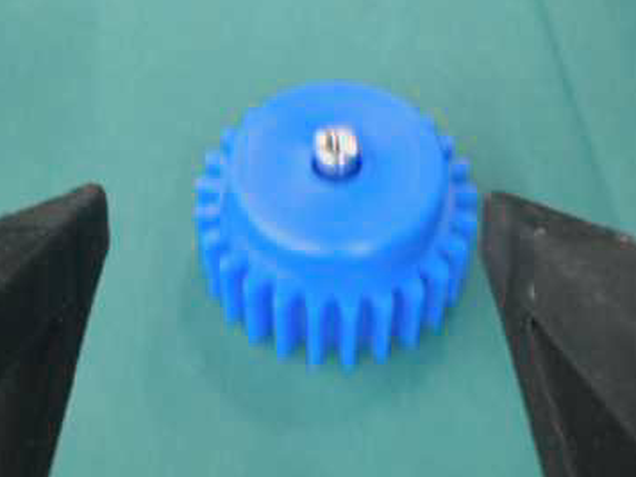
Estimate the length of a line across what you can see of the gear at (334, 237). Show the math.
True span ~ 7.6 cm
Opposite edges: (328, 353), (344, 82)
Span in the image = sqrt((344 - 328)**2 + (353 - 82)**2) = 271 px
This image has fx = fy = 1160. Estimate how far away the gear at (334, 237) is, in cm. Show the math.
Distance from the camera = focal length * true span / span in the image = 1160 * 7.6 / 271 = 32.5 cm
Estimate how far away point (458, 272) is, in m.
0.318
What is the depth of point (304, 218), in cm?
30.1
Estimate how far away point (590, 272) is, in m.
0.114
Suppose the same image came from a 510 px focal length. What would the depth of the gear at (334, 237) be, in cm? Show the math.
Distance from the camera = focal length * true span / span in the image = 510 * 7.6 / 271 = 14.3 cm
